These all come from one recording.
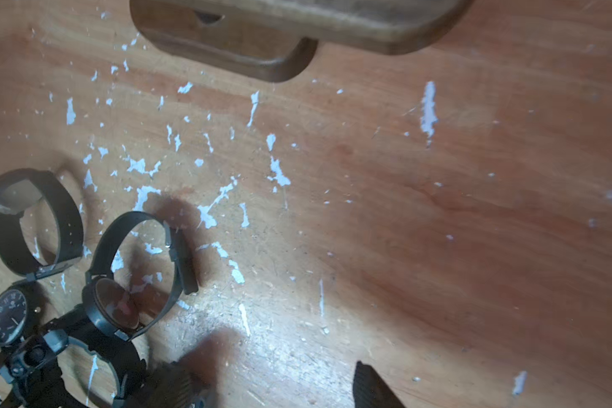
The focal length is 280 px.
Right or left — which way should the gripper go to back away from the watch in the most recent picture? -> right
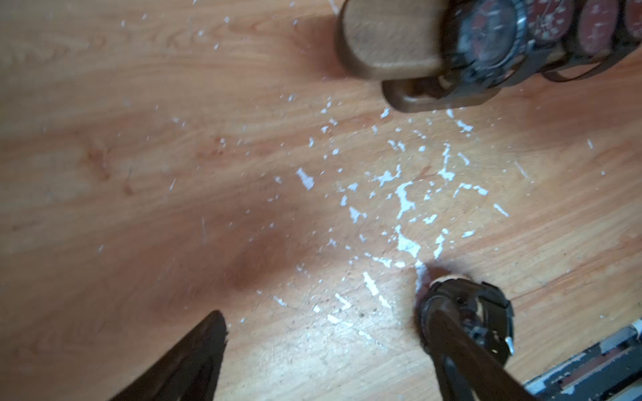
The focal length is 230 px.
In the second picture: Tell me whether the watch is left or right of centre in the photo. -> right
